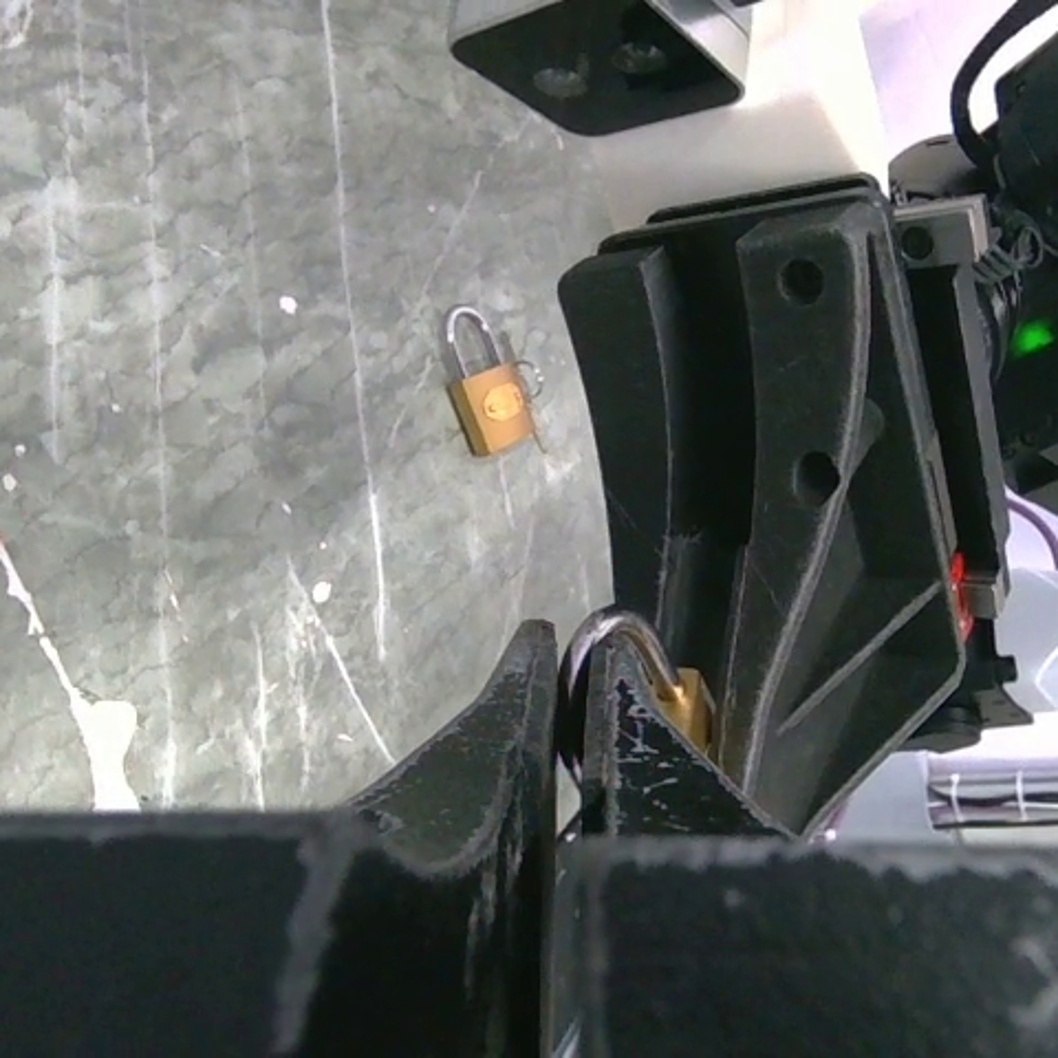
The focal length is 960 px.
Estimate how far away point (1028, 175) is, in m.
0.216
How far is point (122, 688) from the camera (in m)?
0.241
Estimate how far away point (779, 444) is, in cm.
16.5
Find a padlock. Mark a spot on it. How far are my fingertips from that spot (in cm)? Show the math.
Where the fingertips would meet: at (588, 647), depth ≈ 14.9 cm
Padlock: at (490, 386), depth ≈ 38.1 cm
Ahead = object depth − fingertip depth = 38.1 − 14.9 = 23.2 cm
Right of the fingertips ≈ -4.9 cm
Down from the fingertips ≈ -7.7 cm
Straight-line distance = √(ahead² + right² + down²) = √(23.2² + (-4.9)² + (-7.7)²) = 24.9 cm
